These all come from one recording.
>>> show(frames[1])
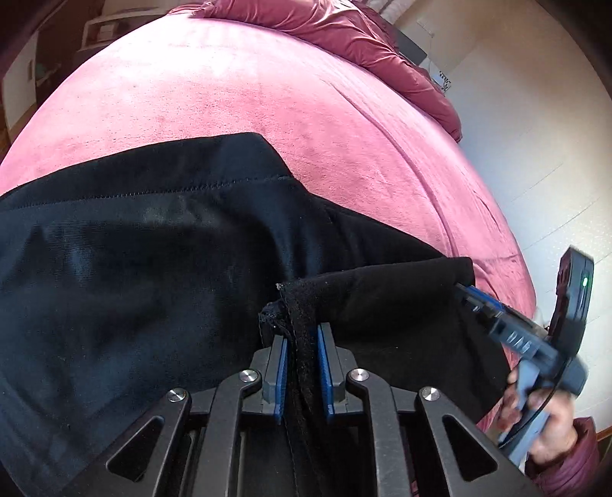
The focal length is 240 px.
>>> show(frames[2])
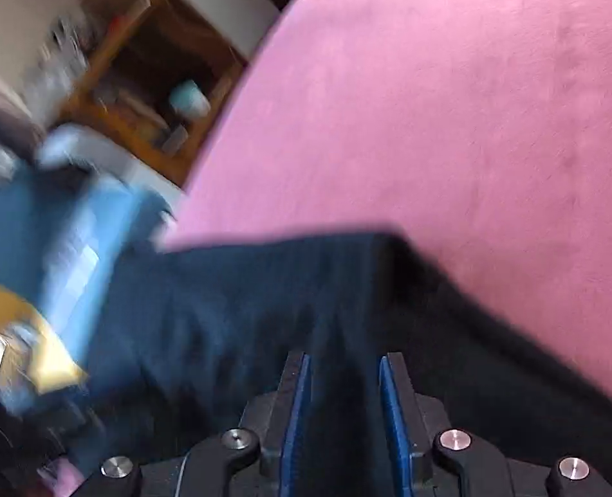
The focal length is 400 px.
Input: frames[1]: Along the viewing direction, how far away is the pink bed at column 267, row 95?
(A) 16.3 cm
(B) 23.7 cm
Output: (B)
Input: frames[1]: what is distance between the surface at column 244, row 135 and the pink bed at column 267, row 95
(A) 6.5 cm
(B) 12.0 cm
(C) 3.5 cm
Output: (B)
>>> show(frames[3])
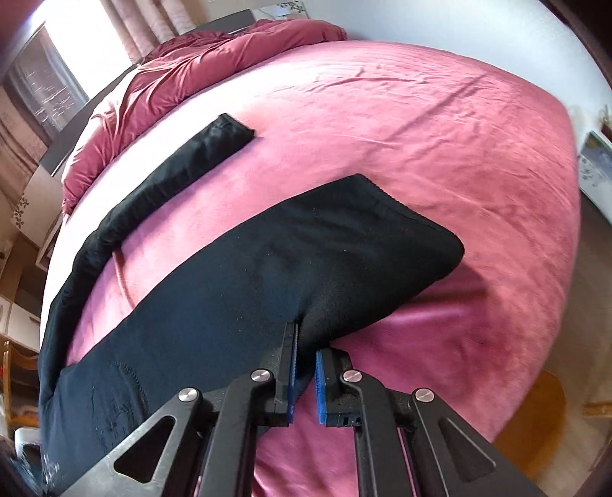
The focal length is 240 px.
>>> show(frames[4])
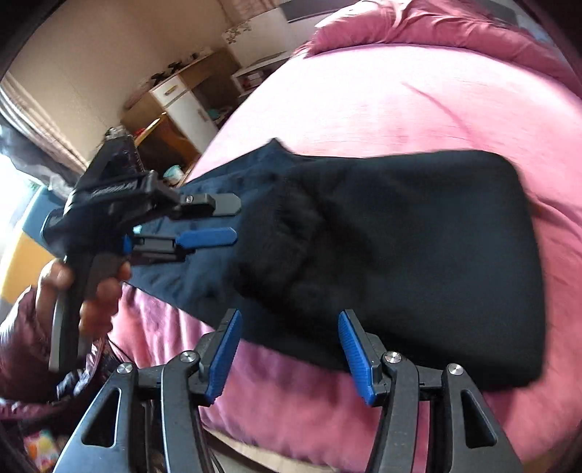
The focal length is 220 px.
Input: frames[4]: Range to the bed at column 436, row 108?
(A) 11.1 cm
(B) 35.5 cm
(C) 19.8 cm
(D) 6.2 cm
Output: (C)
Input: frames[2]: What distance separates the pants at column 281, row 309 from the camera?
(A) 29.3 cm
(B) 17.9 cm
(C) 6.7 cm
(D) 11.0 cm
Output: (B)
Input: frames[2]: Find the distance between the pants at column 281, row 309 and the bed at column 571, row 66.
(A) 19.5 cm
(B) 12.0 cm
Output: (A)
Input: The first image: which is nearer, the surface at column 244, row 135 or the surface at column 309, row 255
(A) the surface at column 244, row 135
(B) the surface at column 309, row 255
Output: (B)
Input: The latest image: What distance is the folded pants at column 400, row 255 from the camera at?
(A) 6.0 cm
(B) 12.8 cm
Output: (B)
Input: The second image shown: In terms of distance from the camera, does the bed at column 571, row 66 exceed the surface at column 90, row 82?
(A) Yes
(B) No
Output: (B)
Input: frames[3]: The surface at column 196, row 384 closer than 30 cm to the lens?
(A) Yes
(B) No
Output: (A)
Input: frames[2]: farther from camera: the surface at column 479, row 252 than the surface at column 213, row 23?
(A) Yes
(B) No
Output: (B)
